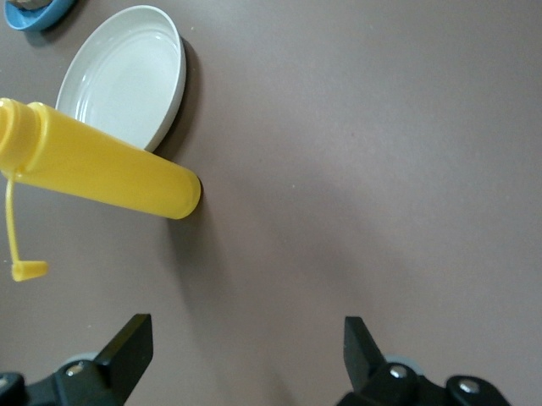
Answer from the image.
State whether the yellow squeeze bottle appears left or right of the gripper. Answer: left
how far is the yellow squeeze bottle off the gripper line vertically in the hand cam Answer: up by 8.6 cm
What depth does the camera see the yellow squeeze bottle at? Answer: 17.8 cm
